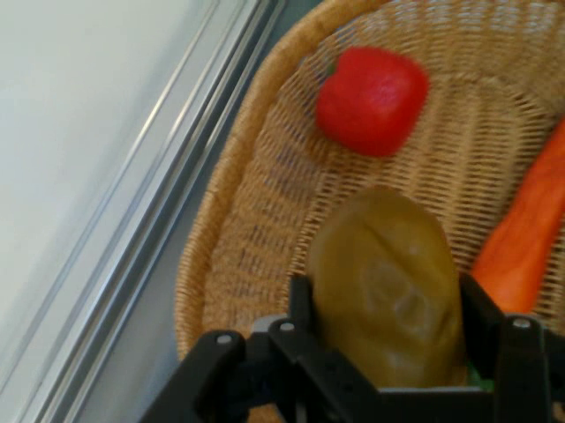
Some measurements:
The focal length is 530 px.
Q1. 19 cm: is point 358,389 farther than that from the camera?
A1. No

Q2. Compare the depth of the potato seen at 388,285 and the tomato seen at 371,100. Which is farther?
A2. The tomato

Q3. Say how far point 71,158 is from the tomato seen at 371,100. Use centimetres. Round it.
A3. 30 cm

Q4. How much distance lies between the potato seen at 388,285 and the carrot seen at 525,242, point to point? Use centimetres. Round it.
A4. 19 cm

